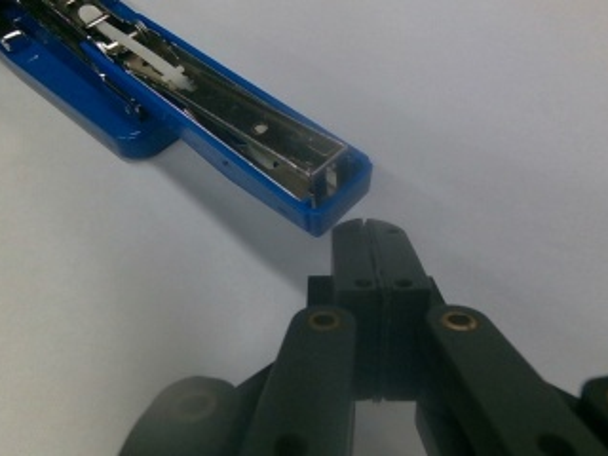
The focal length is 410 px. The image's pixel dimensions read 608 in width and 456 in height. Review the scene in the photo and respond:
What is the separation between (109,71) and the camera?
146 mm

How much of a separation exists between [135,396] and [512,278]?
0.380 feet

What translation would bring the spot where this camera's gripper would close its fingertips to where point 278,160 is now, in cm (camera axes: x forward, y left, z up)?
(0.2, 2.2, 2.5)

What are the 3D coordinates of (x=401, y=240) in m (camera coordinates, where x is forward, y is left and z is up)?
(0.094, -0.023, -0.003)

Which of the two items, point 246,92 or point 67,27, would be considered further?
point 67,27

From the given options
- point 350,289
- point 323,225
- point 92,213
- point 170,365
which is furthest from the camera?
point 92,213

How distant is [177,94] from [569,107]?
15.2 cm

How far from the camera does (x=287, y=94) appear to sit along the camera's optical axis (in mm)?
175

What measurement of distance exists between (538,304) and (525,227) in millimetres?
28

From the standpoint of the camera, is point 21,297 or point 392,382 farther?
point 21,297

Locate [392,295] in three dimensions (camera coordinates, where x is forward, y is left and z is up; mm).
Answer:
(76, -17, -13)

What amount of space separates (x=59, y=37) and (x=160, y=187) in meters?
0.076

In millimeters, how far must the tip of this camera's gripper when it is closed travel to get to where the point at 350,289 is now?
36

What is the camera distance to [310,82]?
17.9cm

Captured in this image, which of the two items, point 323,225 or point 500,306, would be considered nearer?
point 323,225

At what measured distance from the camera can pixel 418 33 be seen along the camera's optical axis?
7.58 inches

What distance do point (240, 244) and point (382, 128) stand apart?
73mm

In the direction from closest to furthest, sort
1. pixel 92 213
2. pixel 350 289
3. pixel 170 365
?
pixel 350 289, pixel 170 365, pixel 92 213

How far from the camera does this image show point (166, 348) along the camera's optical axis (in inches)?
4.80

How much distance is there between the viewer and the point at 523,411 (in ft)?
0.160

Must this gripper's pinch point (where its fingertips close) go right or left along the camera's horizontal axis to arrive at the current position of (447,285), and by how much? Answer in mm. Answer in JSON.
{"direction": "right", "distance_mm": 29}

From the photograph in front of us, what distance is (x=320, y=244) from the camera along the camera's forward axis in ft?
0.449

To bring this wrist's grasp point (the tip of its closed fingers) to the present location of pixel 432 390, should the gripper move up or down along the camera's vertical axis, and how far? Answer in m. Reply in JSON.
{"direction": "down", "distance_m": 0.021}

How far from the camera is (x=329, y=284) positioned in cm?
8.5

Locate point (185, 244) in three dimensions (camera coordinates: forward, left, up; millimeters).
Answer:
(140, 39, -5)

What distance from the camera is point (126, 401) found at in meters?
0.115

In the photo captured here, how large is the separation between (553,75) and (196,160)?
0.511 ft
